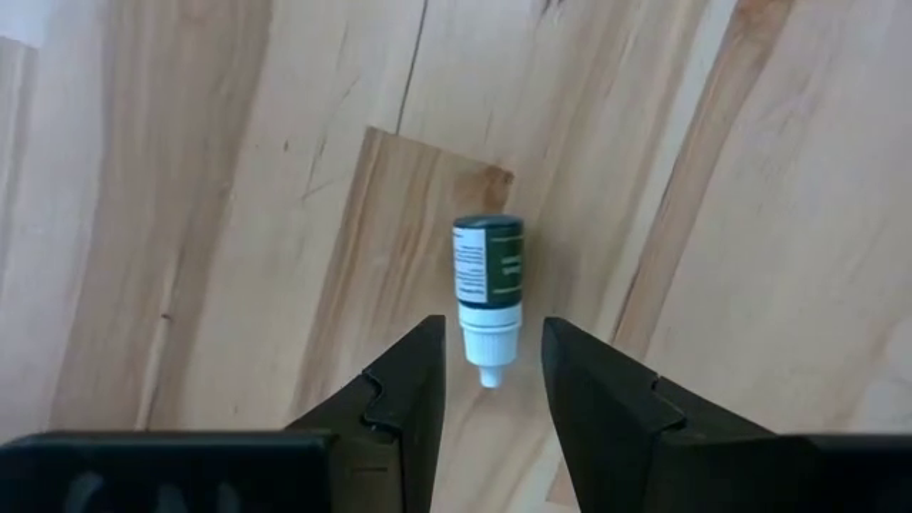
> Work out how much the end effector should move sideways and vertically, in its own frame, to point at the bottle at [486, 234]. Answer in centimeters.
0.4 to the left and 2.3 up
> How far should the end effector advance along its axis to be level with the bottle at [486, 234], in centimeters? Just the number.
1.1
